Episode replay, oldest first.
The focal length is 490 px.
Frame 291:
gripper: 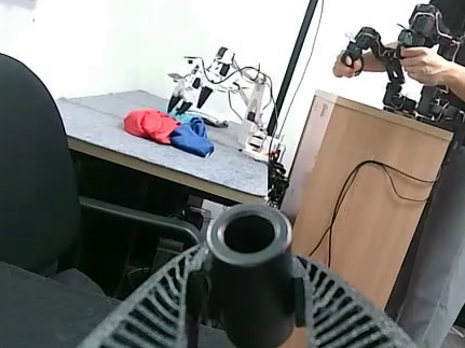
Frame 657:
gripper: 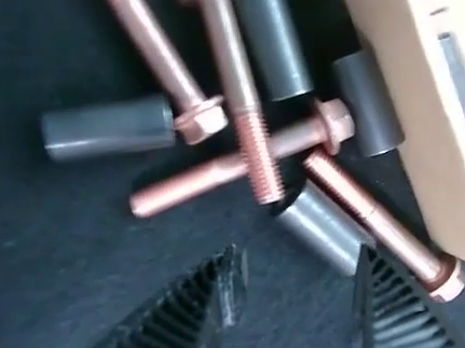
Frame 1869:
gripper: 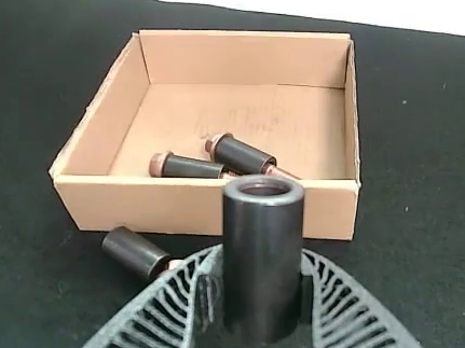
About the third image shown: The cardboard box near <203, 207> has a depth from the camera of 0.3 m.
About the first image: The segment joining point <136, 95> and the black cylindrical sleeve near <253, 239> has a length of 2.1 m.
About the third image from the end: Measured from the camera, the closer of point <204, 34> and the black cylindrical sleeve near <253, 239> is the black cylindrical sleeve near <253, 239>.
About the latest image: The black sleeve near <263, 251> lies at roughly 0.1 m from the camera.
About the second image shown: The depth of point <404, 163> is 0.2 m.
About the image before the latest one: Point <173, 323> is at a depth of 0.1 m.
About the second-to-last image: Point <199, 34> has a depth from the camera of 0.2 m.
